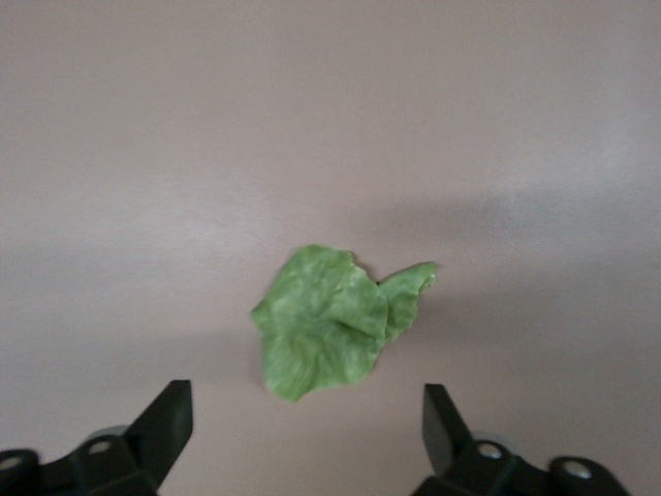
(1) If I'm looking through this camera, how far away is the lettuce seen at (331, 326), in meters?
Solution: About 0.286 meters.
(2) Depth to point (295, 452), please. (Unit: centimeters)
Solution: About 30.2 centimeters.
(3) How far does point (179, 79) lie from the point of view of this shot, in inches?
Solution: About 11.3 inches.
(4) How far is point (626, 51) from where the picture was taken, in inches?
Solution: About 11.1 inches.
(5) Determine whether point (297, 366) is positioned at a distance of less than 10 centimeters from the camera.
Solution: No.
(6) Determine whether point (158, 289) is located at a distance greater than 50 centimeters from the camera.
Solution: No.
